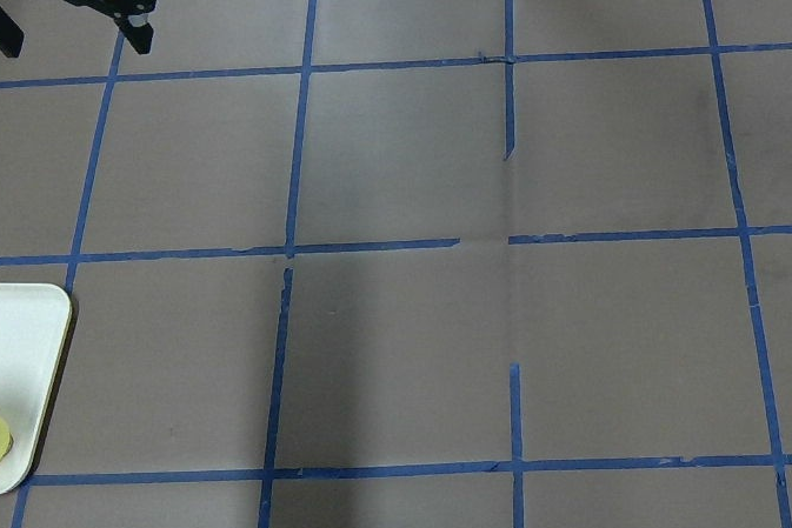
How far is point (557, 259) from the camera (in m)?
0.870
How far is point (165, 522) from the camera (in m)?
0.779
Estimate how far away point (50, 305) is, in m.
0.879
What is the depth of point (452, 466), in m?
0.786
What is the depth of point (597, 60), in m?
0.977
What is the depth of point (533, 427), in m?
0.800
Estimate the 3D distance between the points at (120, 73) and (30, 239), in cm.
23.0
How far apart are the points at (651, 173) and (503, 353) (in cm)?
26.2
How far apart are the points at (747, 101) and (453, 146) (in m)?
0.340
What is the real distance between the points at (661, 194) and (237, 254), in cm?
46.9
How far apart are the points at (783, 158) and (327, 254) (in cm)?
51.1
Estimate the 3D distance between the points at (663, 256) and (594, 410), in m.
0.181
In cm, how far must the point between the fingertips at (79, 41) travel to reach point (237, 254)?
36.6
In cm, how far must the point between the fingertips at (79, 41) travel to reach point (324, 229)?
37.4
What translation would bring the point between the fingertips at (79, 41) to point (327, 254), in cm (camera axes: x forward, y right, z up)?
33.0, 10.3, -14.6
